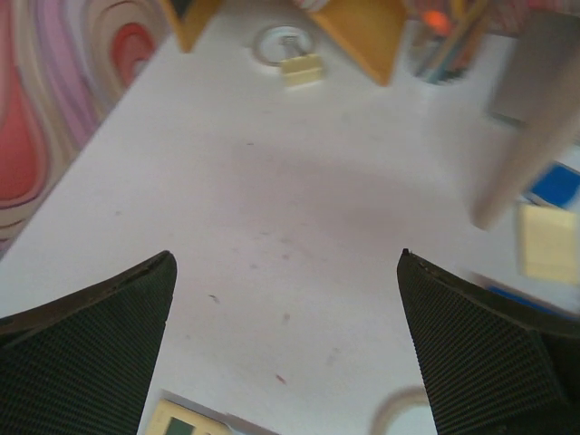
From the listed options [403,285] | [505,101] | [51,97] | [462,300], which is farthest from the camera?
[51,97]

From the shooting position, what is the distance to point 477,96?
0.45 metres

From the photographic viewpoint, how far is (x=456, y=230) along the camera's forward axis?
0.37 meters

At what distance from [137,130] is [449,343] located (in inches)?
18.30

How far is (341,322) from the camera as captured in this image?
340 mm

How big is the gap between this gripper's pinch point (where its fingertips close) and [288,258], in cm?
22.4

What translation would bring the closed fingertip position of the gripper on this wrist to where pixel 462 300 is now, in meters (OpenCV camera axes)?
(0.048, 0.005, -0.054)

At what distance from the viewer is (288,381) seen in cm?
32.0

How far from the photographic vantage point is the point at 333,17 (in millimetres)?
410

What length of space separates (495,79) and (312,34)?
255 mm

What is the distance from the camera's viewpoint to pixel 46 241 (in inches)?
15.86

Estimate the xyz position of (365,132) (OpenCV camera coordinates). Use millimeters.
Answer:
(92, -103, 436)

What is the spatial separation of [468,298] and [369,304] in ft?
0.85

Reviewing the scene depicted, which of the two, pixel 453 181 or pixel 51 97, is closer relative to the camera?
pixel 453 181

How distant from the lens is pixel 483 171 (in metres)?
0.40

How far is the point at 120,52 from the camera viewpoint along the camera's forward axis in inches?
21.48

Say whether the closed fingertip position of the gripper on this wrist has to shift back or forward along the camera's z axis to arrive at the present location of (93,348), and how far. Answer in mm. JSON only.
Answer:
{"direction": "back", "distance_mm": 63}

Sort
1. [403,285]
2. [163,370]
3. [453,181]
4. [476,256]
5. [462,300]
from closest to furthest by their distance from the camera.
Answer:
[462,300]
[403,285]
[163,370]
[476,256]
[453,181]

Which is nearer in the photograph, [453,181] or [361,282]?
[361,282]

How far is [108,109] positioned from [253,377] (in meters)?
0.47

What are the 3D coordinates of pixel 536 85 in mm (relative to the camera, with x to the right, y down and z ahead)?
(301, -161, 432)

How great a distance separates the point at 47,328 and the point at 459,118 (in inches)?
18.39

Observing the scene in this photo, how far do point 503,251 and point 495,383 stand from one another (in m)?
0.32

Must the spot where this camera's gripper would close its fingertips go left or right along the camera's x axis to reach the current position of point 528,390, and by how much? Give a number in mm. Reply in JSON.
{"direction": "right", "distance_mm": 49}

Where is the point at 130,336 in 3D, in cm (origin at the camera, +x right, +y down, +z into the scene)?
(-4.8, 3.6, 10.6)

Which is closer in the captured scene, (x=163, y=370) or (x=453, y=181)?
(x=163, y=370)

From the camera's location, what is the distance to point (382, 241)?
37.2cm
